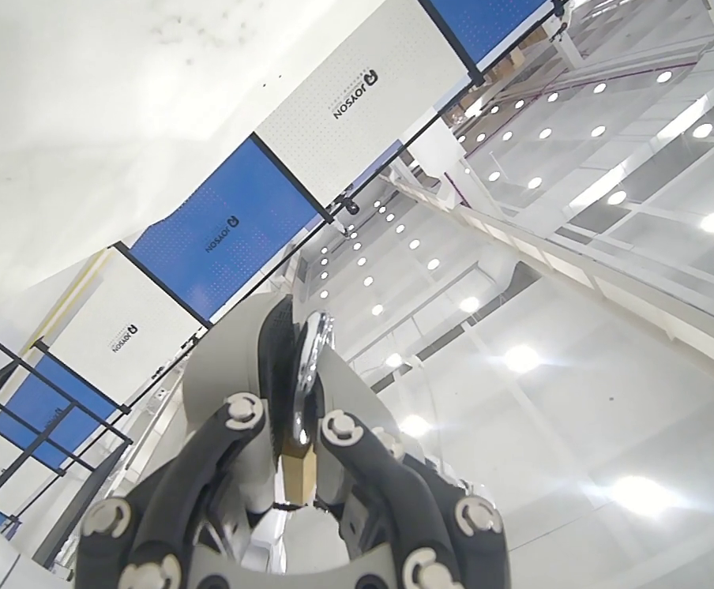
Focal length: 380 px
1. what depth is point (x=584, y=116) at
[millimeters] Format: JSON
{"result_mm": 8488}
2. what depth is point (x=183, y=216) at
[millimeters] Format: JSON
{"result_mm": 3028}
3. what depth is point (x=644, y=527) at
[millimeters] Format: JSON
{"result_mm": 5551}
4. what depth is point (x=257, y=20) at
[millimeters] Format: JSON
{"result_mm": 229}
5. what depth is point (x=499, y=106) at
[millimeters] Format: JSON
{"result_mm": 9556}
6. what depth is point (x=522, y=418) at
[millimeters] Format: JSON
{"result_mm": 6932}
